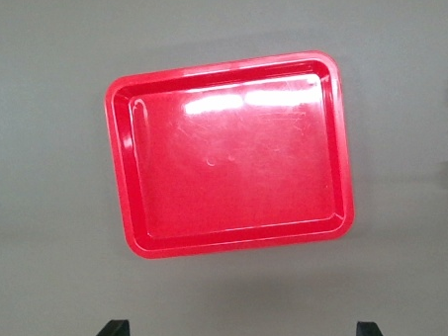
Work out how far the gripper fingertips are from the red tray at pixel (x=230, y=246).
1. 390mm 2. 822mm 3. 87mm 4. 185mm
1.

